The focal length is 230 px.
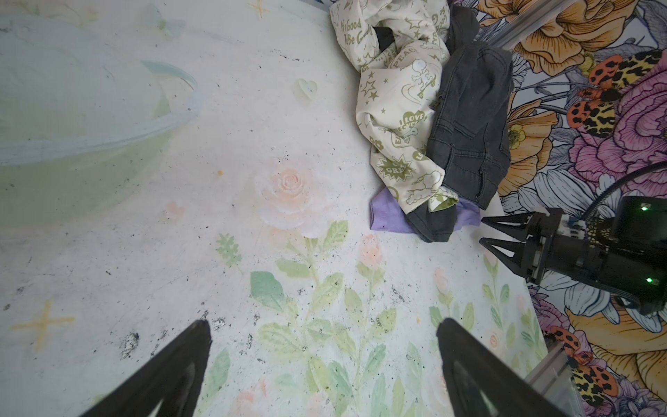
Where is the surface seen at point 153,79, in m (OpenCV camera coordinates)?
(-0.193, -0.128, 0.264)

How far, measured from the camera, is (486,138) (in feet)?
1.506

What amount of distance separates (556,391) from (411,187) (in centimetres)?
55.7

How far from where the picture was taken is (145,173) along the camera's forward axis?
23.8 centimetres

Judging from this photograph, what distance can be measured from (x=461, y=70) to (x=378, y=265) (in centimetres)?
31.7

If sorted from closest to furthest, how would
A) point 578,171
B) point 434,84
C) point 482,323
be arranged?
point 434,84 → point 482,323 → point 578,171

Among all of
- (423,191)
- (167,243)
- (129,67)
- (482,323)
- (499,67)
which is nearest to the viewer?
(167,243)

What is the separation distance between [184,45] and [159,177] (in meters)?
0.166

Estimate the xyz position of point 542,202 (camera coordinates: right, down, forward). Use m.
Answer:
(0.548, 0.004, 0.588)

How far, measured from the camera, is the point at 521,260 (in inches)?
15.94

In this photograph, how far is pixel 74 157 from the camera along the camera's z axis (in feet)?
0.701

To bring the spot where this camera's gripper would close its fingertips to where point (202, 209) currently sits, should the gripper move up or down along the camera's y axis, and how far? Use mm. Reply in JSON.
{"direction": "up", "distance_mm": 42}

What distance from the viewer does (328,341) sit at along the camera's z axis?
28.5 centimetres

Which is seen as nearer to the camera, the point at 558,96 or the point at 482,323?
the point at 482,323

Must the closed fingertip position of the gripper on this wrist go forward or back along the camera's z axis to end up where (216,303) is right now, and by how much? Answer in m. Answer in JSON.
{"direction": "forward", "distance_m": 0.145}

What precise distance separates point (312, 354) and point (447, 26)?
55.4 centimetres

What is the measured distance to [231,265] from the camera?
10.02 inches

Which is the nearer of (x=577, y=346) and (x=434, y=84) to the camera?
(x=434, y=84)

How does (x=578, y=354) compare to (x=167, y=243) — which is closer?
(x=167, y=243)

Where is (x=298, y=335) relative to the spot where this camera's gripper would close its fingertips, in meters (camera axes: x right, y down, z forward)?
(-0.030, 0.093, 0.175)

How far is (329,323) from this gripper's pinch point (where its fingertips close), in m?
0.217

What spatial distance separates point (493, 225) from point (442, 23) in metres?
0.355

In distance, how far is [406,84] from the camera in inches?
13.63

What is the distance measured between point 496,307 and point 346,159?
416mm

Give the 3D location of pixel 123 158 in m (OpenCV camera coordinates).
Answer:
(-0.200, -0.040, 0.232)

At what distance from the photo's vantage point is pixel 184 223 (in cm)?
24.3

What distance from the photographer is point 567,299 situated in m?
0.555
